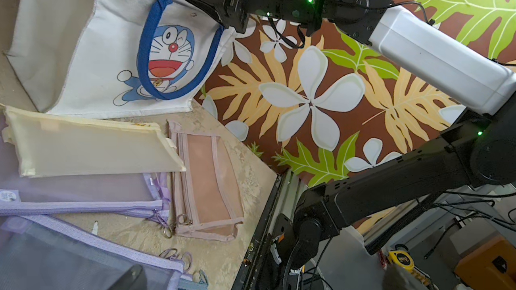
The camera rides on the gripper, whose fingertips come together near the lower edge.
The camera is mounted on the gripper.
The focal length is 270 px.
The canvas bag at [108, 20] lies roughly 15 in from the fingertips.
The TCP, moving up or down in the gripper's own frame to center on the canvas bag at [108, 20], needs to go 2 in up.
